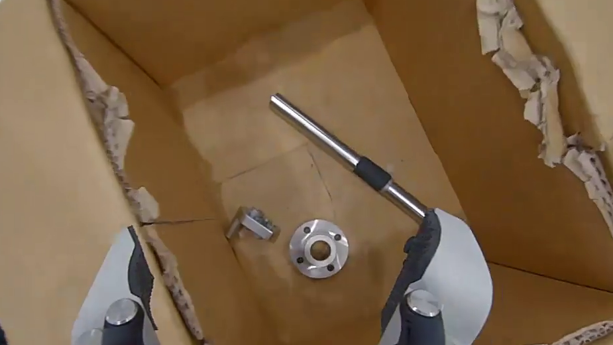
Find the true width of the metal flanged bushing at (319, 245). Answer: About 5.5 centimetres
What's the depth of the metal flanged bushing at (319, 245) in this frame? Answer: About 29.7 centimetres
